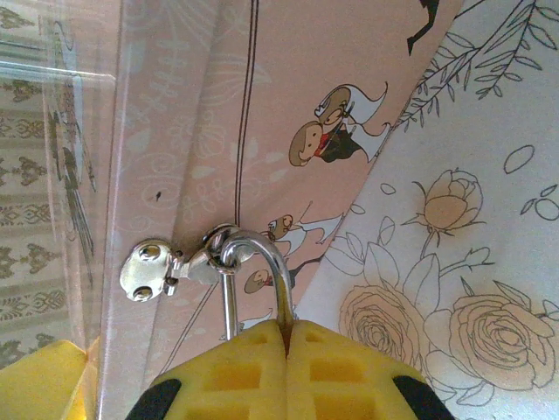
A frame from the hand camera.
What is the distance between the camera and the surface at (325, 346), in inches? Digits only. 3
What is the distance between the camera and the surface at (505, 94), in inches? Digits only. 3
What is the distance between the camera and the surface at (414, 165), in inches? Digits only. 4
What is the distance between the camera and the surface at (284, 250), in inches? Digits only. 5
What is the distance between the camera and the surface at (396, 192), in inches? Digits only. 5
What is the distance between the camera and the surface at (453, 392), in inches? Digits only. 4
